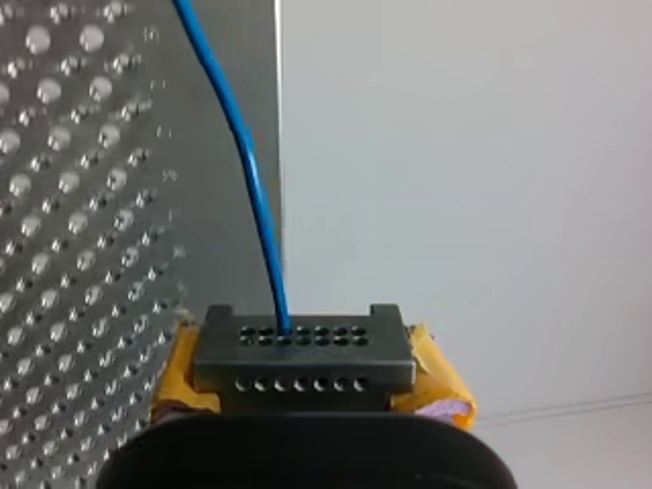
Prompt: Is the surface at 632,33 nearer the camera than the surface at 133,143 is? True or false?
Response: False

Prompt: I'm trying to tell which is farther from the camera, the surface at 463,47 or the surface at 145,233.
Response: surface at 463,47

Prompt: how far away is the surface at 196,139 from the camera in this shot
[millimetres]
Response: 265

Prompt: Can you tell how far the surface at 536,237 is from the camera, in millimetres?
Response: 1168

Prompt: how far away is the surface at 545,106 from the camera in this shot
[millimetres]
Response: 1039

